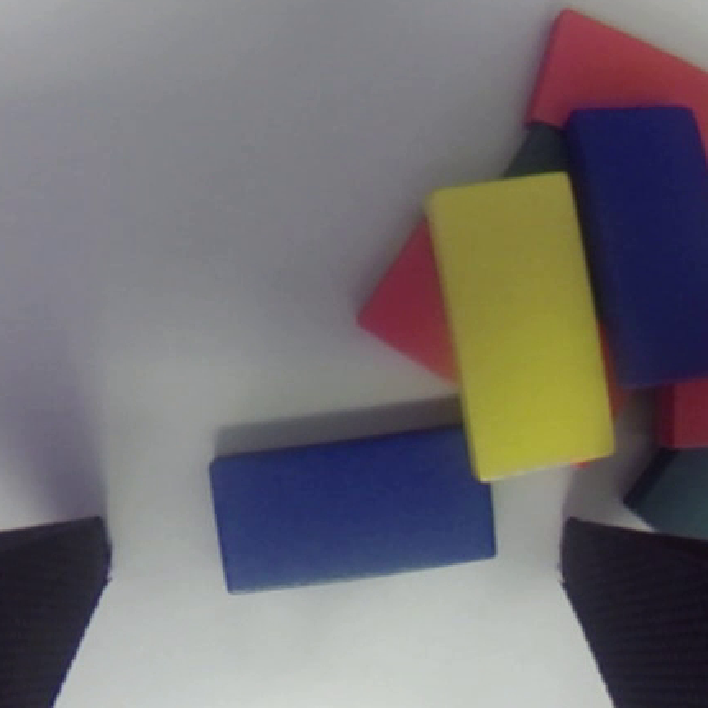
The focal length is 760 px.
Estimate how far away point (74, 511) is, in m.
0.116
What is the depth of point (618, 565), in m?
0.093
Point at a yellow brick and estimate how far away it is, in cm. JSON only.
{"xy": [508, 245], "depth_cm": 10.4}
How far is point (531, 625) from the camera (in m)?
0.117
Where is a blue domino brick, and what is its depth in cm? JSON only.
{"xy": [354, 508], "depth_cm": 11.1}
